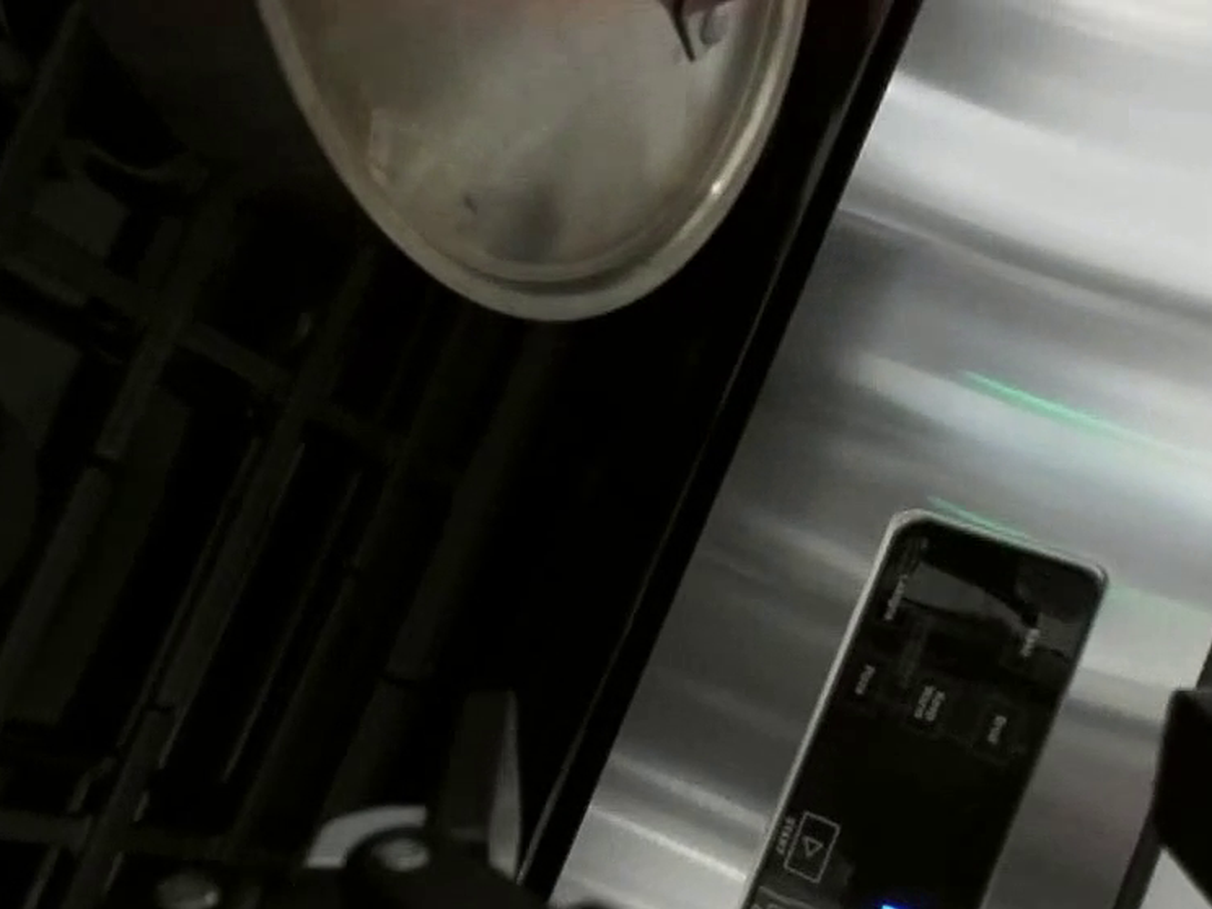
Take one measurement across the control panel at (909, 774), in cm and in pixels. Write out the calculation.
True size ≈ 6.6 cm
Endpoints: (808, 735), (1015, 816)
Apparent size = √((1015 − 808)² + (816 − 735)²) = 222 px
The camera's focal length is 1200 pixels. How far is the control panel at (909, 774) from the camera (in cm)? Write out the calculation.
Depth = focal length × true size / apparent size = 1200 × 6.6 / 222 = 35.7 cm
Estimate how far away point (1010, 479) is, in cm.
37.6
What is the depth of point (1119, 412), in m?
0.37
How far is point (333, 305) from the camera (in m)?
0.37
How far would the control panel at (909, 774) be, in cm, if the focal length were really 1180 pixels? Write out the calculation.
Depth = focal length × true size / apparent size = 1180 × 6.6 / 222 = 35.1 cm
